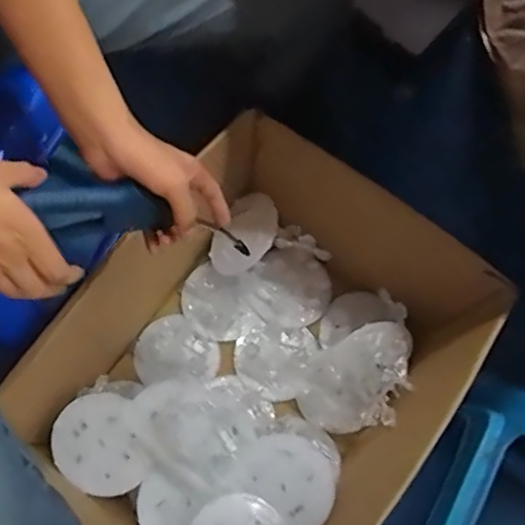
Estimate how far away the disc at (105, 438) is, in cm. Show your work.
Edges: (102, 392), (102, 498)
Actual size ≈ 13.1 cm
Size in pixels = 498 − 392 = 106 px
Focal length ≈ 610 px
Distance = focal length × actual size / size in pixels = 610 × 13.1 / 106 = 75.4 cm
